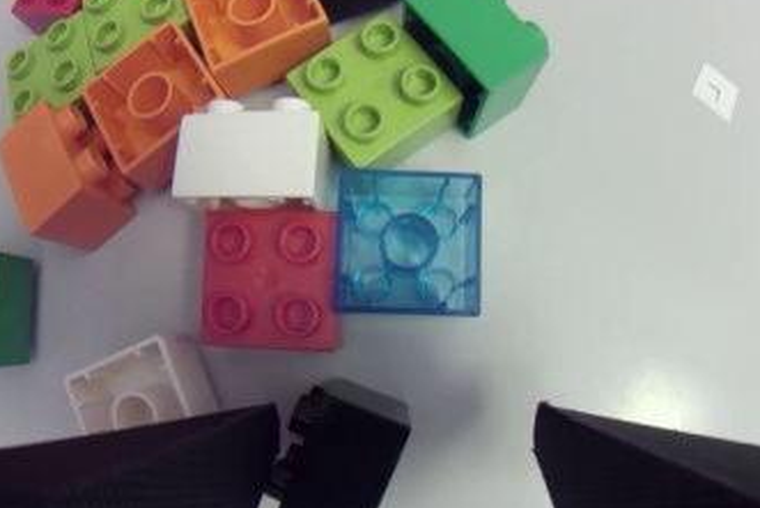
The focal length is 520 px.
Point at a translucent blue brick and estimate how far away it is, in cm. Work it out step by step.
Position in the image: (405, 212)
Opposite edges: (337, 241), (477, 244)
Apparent size = √((477 - 337)² + (244 - 241)²) = 140 px
True size ≈ 3.1 cm
Depth = focal length × true size / apparent size = 520 × 3.1 / 140 = 11.5 cm
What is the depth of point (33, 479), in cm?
4.2
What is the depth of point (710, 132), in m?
0.142
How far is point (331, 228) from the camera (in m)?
0.115
